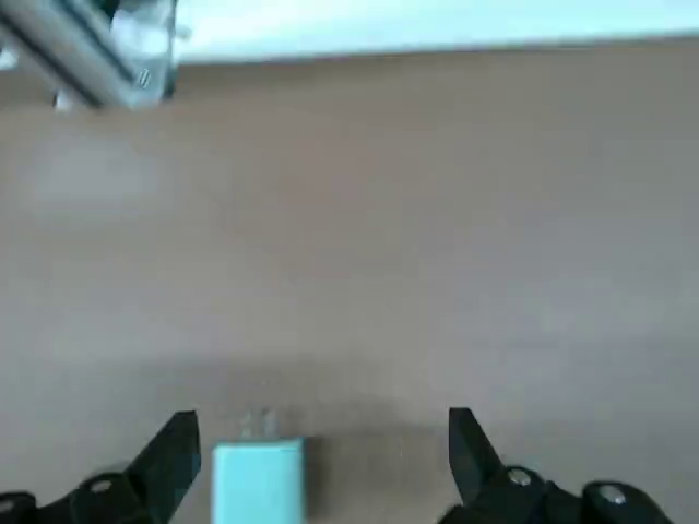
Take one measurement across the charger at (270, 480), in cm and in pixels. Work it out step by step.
Actual span ≈ 4.4 cm
Opposite edges: (212, 480), (303, 480)
Span in the image = 303 - 212 = 91 px
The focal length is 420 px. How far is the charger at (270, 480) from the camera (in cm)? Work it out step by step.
Depth = focal length × actual span / span in the image = 420 × 4.4 / 91 = 20.3 cm
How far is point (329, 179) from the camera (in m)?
0.268
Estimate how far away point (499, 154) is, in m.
0.266
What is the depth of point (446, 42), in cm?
28.0
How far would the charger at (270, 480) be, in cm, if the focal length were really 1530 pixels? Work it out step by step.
Depth = focal length × actual span / span in the image = 1530 × 4.4 / 91 = 74.0 cm
